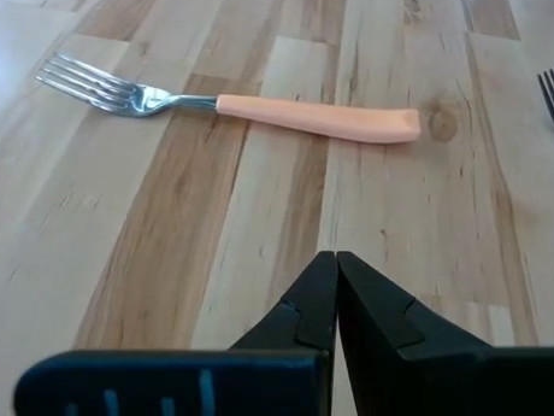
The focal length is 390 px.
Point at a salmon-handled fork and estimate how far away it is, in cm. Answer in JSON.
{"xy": [370, 126], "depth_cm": 21.2}
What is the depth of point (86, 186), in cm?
18.7
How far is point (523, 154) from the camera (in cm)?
22.5
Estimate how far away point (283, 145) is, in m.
0.212
